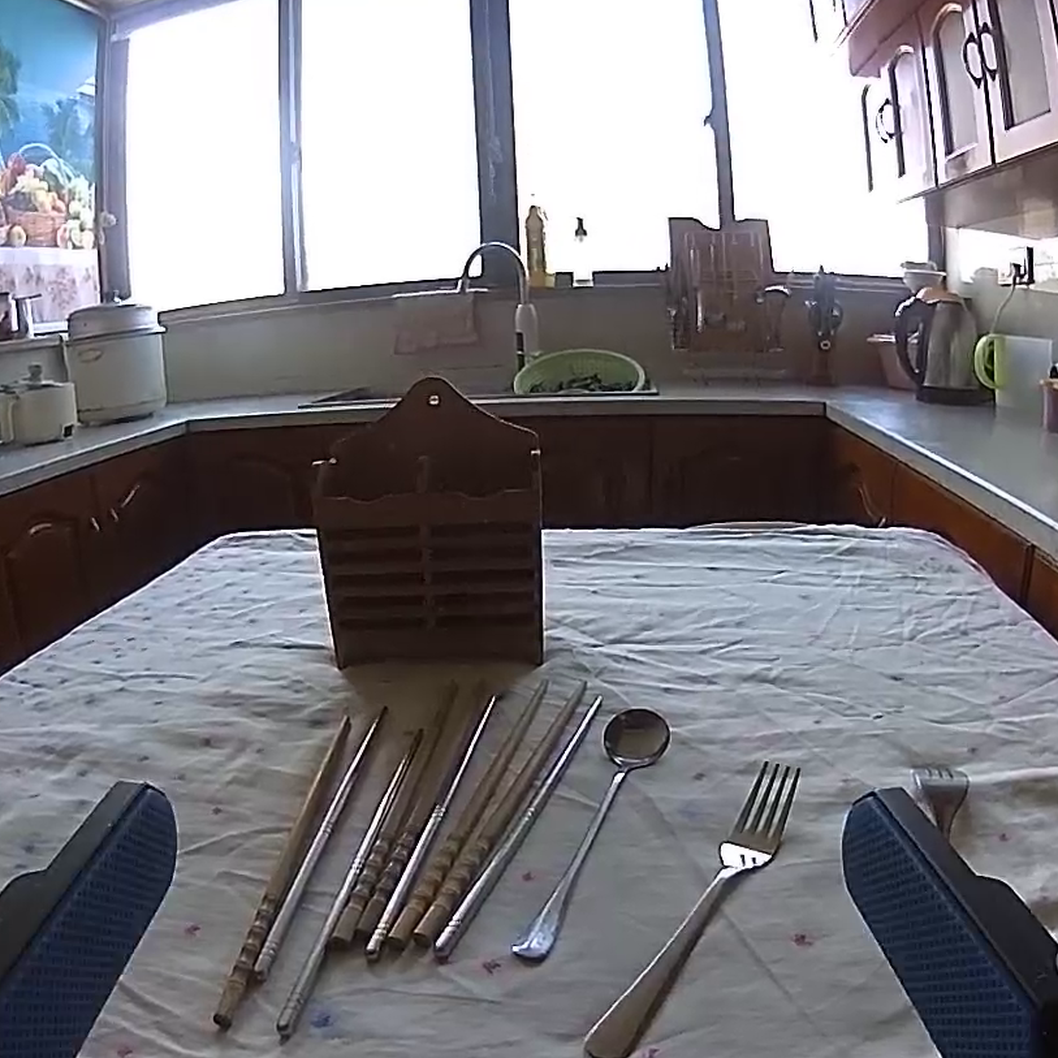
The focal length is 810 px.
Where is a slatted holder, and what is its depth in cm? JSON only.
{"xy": [426, 505], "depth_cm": 50.0}
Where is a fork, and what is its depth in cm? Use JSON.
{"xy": [751, 846], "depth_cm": 32.1}
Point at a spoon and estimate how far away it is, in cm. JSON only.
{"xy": [635, 734], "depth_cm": 40.9}
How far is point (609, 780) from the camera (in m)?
0.385
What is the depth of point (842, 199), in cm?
201.9
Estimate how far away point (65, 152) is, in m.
2.071
